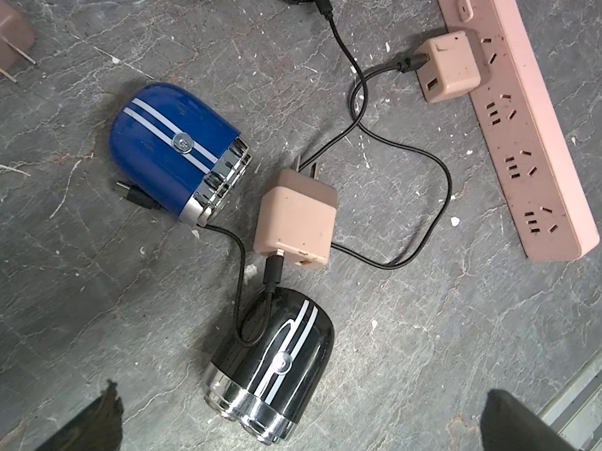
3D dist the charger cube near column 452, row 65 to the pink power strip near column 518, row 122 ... 6.3 cm
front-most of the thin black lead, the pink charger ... the pink charger
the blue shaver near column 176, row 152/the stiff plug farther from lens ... the stiff plug
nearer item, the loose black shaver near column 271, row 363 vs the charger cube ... the loose black shaver
